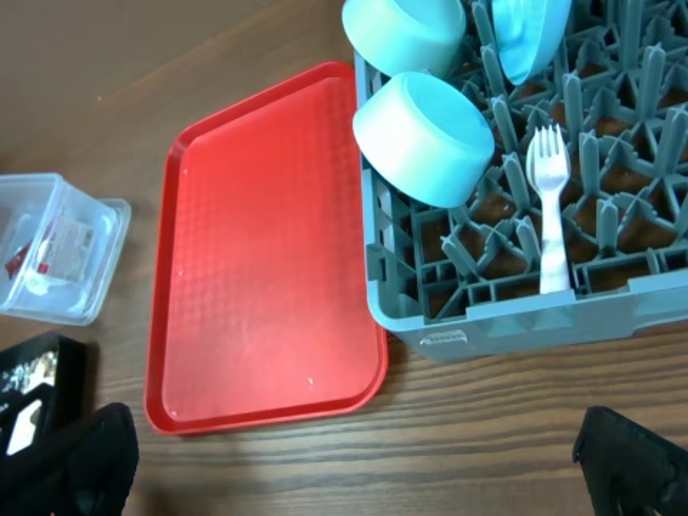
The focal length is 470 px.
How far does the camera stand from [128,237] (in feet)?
2.160

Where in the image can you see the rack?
[594,287]

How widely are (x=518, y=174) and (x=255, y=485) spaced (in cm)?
36.4

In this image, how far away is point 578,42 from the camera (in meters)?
0.411

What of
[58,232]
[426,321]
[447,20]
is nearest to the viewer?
[426,321]

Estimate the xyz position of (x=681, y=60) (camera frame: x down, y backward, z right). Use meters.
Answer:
(-0.161, -0.368, 0.277)

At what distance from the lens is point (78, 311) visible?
63.9cm

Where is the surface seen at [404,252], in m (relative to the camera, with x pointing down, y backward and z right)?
(-0.004, -0.397, 0.053)

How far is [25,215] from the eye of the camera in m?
0.803

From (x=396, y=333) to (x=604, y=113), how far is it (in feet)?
0.887

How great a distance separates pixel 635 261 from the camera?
338mm

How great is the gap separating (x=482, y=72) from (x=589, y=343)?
274 millimetres

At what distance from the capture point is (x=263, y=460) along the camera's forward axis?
447 mm

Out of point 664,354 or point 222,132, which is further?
point 222,132

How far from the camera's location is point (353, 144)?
517 mm

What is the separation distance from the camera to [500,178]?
0.414 m

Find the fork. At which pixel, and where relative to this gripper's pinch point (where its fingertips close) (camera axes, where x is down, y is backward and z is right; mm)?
(552, 201), offset (-78, -255, 157)

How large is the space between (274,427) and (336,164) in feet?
0.930

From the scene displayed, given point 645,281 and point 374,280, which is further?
point 374,280

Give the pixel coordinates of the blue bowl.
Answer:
(423,118)
